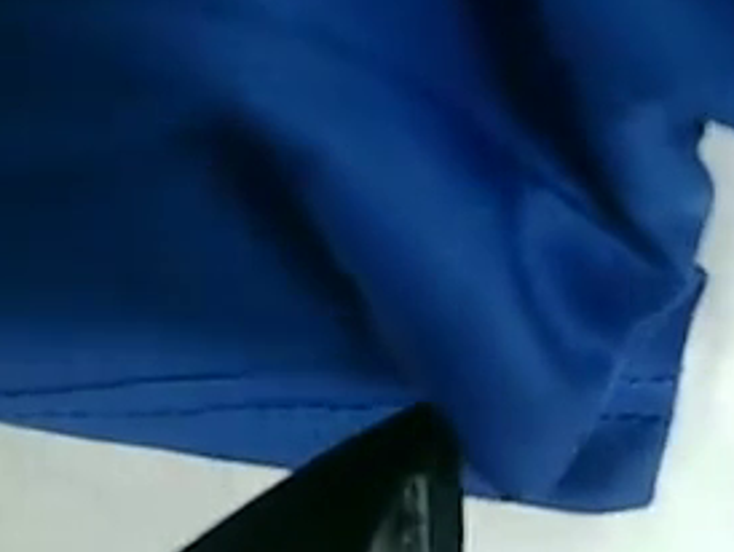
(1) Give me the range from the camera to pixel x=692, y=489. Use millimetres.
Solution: About 141 mm.
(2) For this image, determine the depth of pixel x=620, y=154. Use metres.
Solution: I'd estimate 0.122 m.
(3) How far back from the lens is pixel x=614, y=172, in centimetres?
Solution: Approximately 12.3 cm.
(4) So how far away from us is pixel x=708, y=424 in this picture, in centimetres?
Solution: The camera is 13.5 cm from pixel x=708, y=424.
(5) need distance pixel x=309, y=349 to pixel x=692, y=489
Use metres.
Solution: I'd say 0.049 m.
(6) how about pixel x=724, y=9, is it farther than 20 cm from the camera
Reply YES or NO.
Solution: NO
